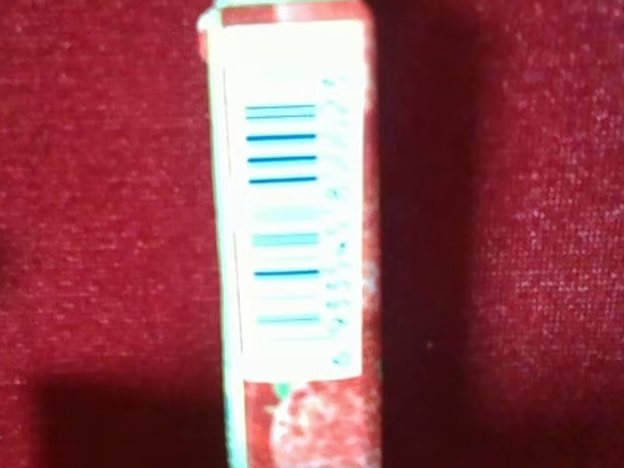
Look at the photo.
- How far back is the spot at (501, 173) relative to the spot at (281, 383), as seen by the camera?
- Approx. 2.2 cm
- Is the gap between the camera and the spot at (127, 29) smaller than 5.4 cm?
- No
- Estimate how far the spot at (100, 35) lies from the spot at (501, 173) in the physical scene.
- Approx. 5.5 cm
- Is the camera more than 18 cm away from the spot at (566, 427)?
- No
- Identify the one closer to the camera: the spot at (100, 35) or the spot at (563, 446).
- The spot at (100, 35)
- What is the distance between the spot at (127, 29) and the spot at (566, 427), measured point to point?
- Approx. 8.5 cm
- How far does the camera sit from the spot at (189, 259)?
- Approx. 12.5 cm
